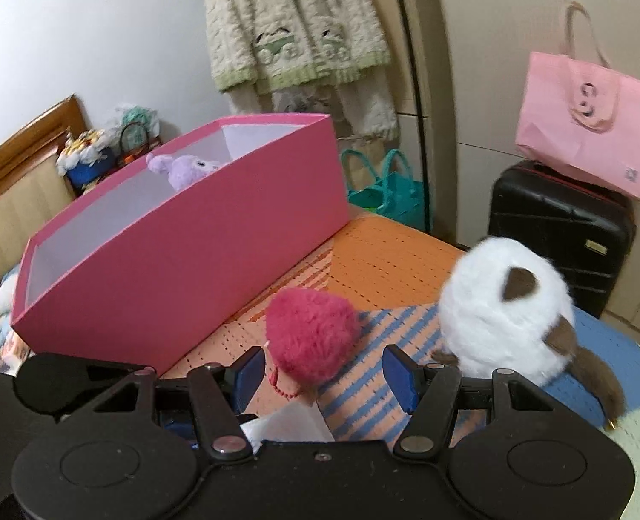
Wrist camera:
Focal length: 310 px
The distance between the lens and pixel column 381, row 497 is 40 millimeters.
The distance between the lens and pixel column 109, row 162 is 1039 millimeters.
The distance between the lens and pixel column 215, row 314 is 235 millimeters.
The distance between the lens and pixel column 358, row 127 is 1125 millimeters.
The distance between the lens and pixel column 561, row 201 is 509 millimeters.
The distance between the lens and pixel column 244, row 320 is 242 millimeters.
